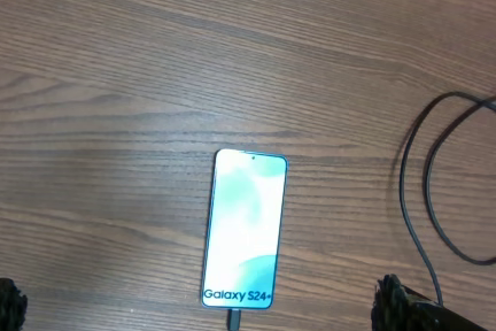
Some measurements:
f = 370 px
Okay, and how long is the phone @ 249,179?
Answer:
~15.7 cm.
